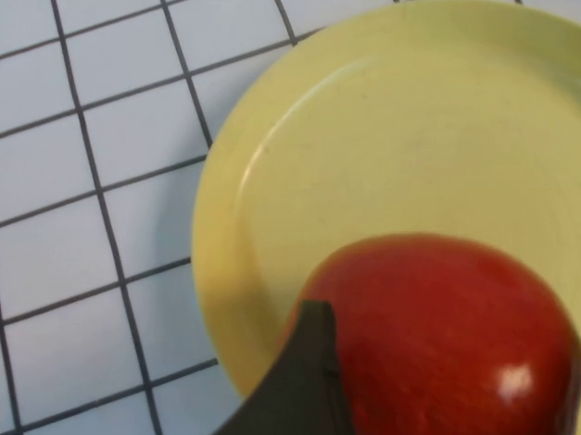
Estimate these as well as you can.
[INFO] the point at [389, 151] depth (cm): 22.3
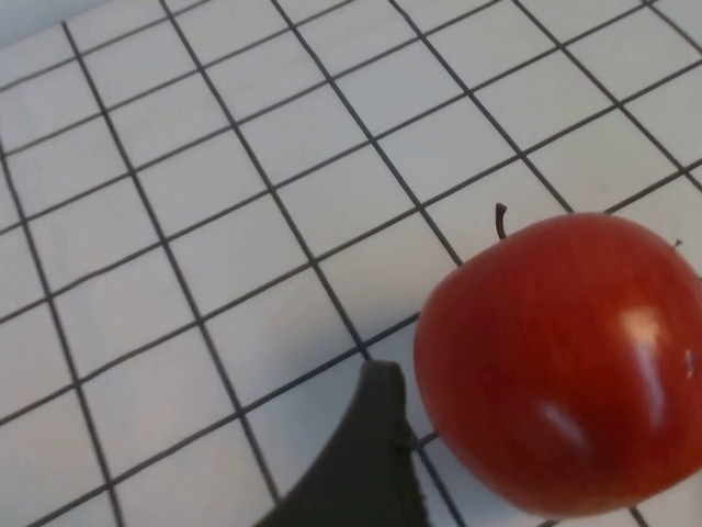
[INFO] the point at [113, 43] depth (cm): 31.8
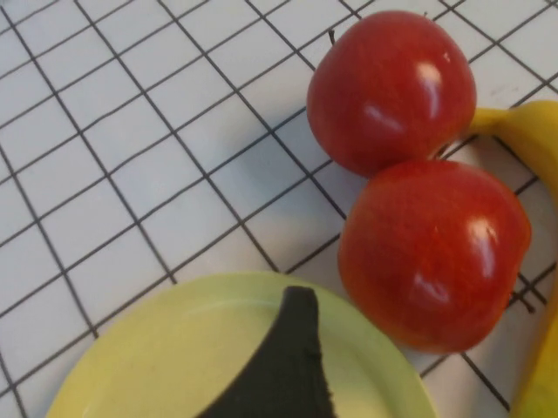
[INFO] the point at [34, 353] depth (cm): 28.5
